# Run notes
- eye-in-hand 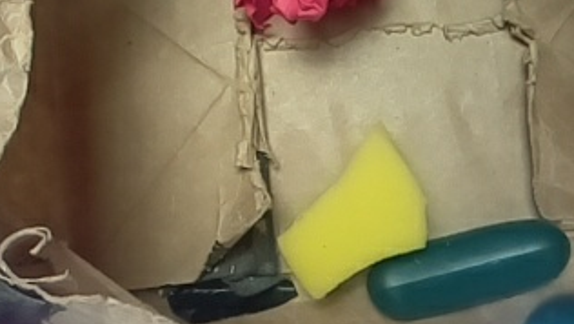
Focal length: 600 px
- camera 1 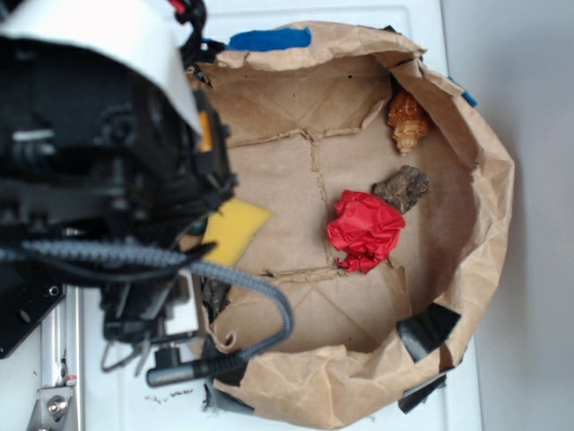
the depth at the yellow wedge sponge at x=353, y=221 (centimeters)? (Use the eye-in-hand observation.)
21.1 cm.
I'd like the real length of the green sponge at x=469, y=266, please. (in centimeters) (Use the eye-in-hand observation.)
7.4 cm.
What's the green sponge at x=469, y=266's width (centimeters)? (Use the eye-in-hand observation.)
2.6 cm.
